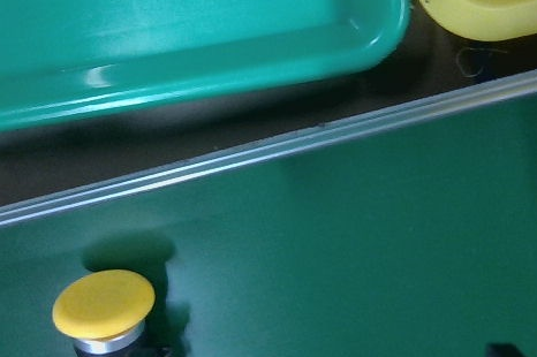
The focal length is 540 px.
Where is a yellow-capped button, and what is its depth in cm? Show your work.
Pixel: (104, 304)
Edge pixels: (54, 317), (153, 292)
Size in the image = √((153 − 54)² + (317 − 292)²) = 102 px
True size ≈ 3.9 cm
Distance from the camera = focal length × true size / size in the image = 540 × 3.9 / 102 = 20.6 cm
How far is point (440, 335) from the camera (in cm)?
23.2
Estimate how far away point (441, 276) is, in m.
0.223
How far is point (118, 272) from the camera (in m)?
0.222
